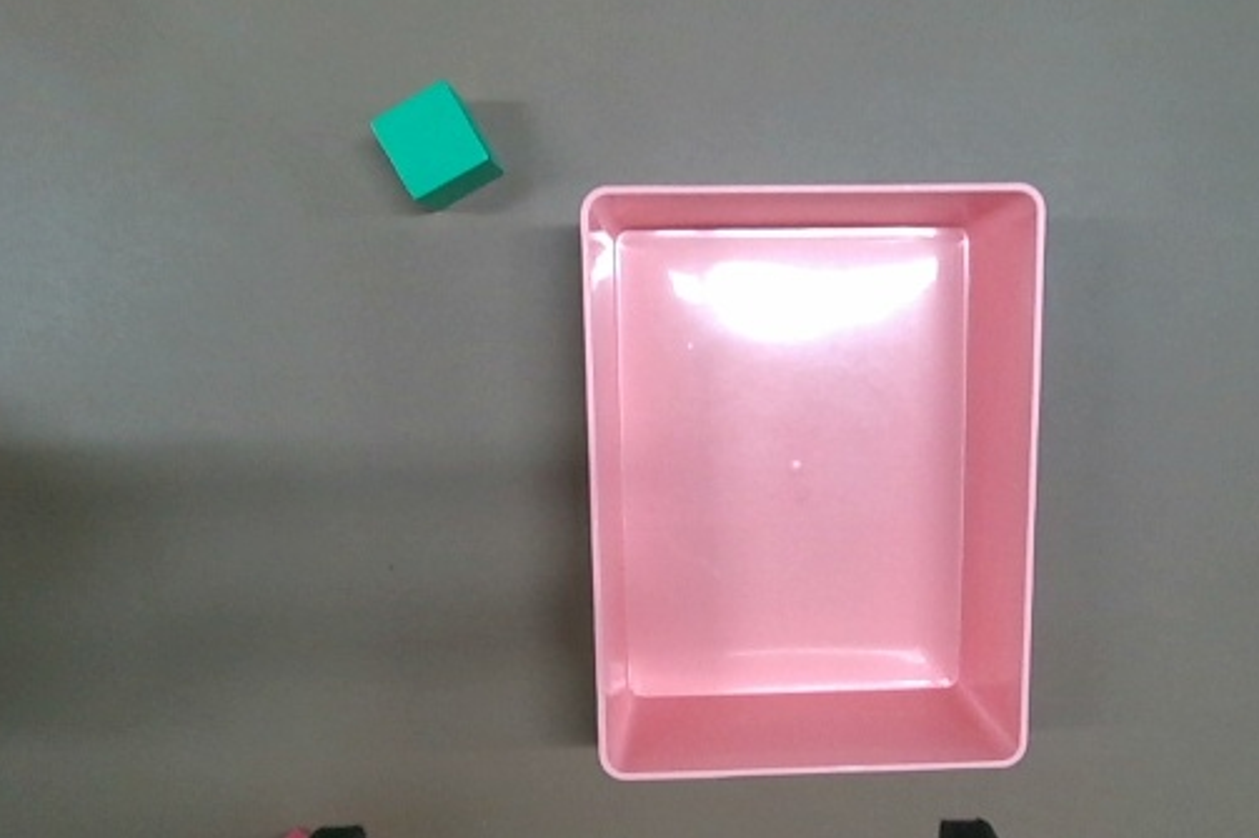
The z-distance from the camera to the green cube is 0.535 meters.
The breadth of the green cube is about 0.050 meters.
